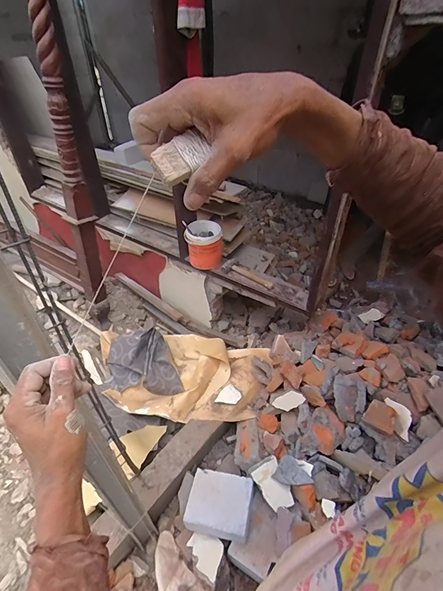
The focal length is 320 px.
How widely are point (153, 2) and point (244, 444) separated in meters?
1.712

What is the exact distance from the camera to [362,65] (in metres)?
0.870

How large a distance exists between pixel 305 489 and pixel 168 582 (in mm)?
617

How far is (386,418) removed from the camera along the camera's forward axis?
132.7 centimetres

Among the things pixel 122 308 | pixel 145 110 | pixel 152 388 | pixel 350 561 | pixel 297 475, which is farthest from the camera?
pixel 122 308

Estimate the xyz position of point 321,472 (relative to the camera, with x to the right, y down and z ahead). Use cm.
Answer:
(41.1, 72.6, 132.2)

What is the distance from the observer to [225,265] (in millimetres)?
1658

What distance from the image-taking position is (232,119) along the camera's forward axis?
0.792 ft

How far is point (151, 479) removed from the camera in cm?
134.2

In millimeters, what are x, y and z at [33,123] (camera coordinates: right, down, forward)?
(-1279, -1170, 2194)

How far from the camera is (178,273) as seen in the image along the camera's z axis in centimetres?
190.2

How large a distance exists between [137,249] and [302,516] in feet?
5.184

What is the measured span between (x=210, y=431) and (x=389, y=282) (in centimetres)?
137.8

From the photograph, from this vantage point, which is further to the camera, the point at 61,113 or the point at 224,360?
the point at 224,360

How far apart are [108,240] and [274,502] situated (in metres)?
1.743

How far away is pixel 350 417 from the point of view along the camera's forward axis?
138.5cm

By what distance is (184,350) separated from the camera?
189.7 cm

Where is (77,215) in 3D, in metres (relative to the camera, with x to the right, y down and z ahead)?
(-0.742, -0.411, 1.659)

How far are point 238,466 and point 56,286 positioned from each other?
1966mm

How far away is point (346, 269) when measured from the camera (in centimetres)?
237.3

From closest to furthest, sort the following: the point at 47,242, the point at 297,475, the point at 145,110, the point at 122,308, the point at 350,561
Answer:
1. the point at 145,110
2. the point at 350,561
3. the point at 297,475
4. the point at 47,242
5. the point at 122,308

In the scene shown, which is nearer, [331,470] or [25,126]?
[331,470]

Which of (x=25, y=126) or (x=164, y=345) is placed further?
(x=25, y=126)
